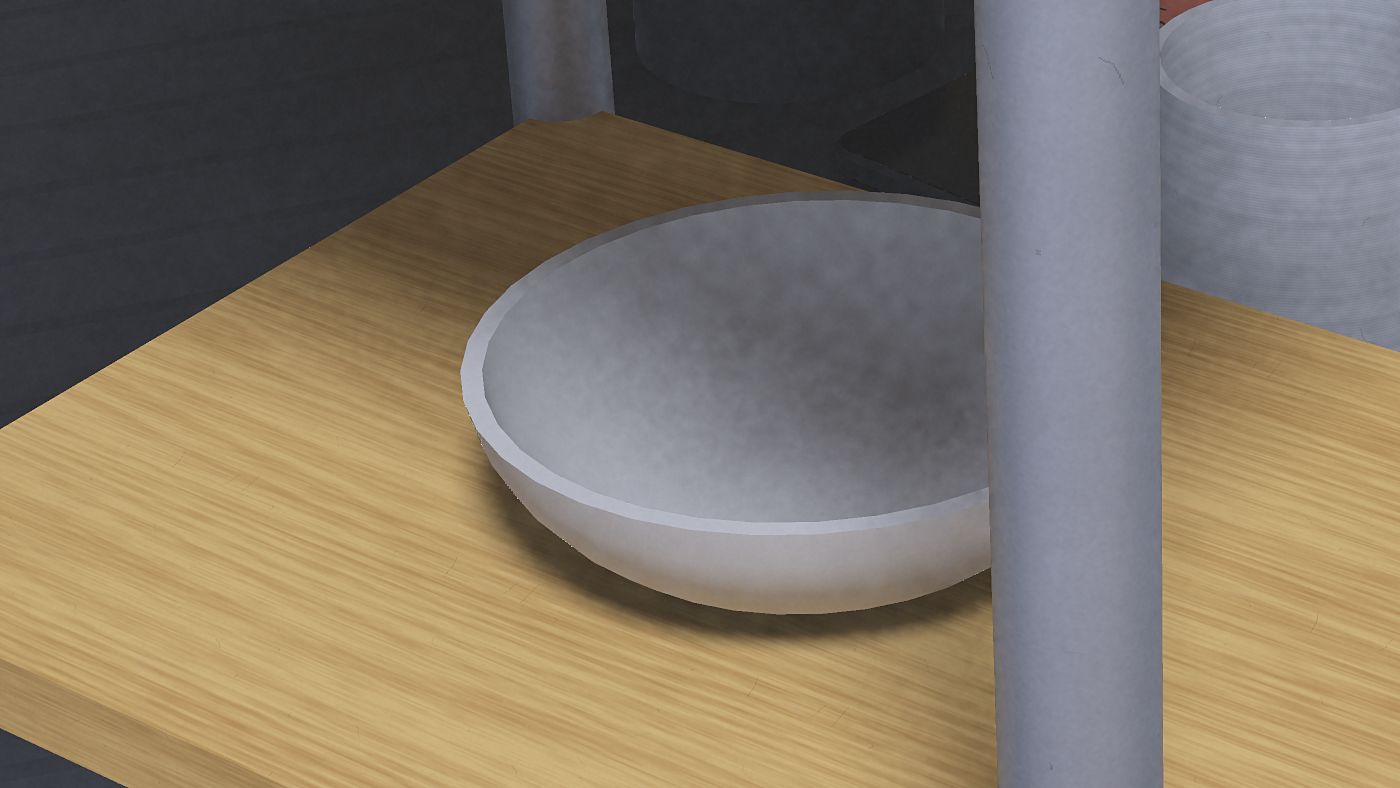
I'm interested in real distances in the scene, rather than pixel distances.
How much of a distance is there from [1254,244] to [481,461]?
306mm

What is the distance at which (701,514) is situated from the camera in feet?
1.872

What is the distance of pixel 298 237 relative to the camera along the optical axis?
106.3 centimetres

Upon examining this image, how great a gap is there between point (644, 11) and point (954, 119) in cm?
10.2

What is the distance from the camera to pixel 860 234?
599 millimetres

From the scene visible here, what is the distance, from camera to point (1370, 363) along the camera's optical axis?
0.604 metres

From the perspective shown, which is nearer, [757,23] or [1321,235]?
[1321,235]

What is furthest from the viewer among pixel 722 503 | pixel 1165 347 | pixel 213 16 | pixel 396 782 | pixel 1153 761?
pixel 213 16

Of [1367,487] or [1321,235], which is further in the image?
[1321,235]

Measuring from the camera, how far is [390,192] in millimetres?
1082

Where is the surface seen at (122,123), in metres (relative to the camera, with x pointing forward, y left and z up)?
(1.129, 0.161, 0.075)

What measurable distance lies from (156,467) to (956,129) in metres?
0.506

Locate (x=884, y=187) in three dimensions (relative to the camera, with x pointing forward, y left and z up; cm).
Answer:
(106.1, -4.8, 5.4)

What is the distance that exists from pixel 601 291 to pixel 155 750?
99 millimetres

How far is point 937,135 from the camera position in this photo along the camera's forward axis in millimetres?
1073

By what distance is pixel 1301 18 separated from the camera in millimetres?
901

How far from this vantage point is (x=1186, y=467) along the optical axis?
58.1cm

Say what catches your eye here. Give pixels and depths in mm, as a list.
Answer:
- bowl [752, 399]: 595 mm
